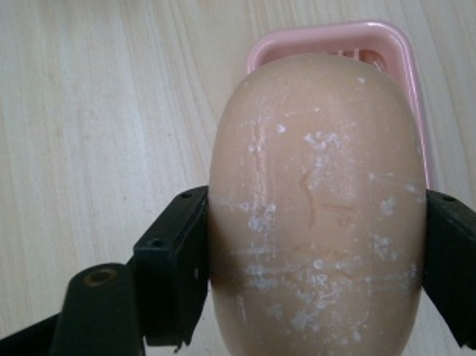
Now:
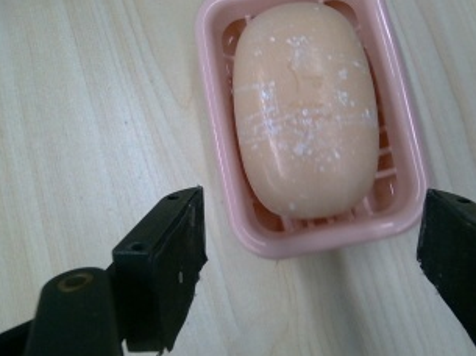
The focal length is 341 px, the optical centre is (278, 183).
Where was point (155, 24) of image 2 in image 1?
[202, 48]
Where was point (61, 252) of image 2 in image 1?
[103, 243]
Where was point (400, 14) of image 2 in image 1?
[421, 62]
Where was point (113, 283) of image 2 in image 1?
on the gripper
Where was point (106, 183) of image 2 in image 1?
[148, 187]
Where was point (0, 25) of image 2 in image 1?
[64, 36]
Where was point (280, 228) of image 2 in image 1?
hidden
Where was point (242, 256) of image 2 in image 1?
hidden
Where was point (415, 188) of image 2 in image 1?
hidden
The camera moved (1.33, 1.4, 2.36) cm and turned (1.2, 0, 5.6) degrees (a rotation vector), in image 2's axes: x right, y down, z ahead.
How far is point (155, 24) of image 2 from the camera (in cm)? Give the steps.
In image 1: (202, 48)
Lens distortion: small
Corrected for the turn = (202, 48) rotated by (-1.2, 0, -5.6) degrees = (190, 64)
Parallax in y = 64 − 24 = 40 px
Pixels from centre = 64 − 183 = -119 px
Depth = (focal length × move down − pixels from centre × move ahead) ÷ parallax = (341 × 1.4 − (-119) × 2.36) ÷ 40 = (477.4 − (-280.84)) ÷ 40 = 758.24 ÷ 40 = 19.0 cm
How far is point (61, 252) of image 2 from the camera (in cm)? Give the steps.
In image 1: (103, 243)
Lens distortion: small
Corrected for the turn = (103, 243) rotated by (-1.2, 0, -5.6) degrees = (109, 267)
Parallax in x = 109 − 61 = 48 px
Pixels from centre = 109 − 278 = -169 px
Depth = (focal length × move right − pixels from centre × move ahead) ÷ parallax = (341 × 1.33 − (-169) × 2.36) ÷ 48 = (453.53 − (-398.84)) ÷ 48 = 852.37 ÷ 48 = 17.8 cm
